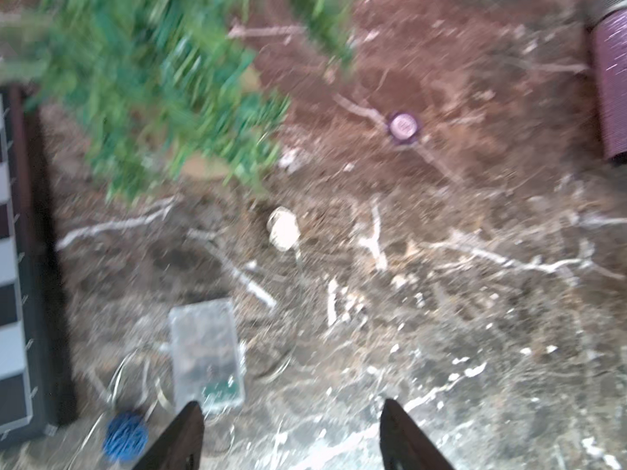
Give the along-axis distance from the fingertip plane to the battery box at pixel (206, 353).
It's 0.111 metres.
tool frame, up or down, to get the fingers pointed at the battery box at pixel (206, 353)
You'd move down.
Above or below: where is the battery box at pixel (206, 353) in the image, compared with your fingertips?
In the image, the battery box at pixel (206, 353) is above the fingertips.
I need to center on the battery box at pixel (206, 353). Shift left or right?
Left, judging by the image.
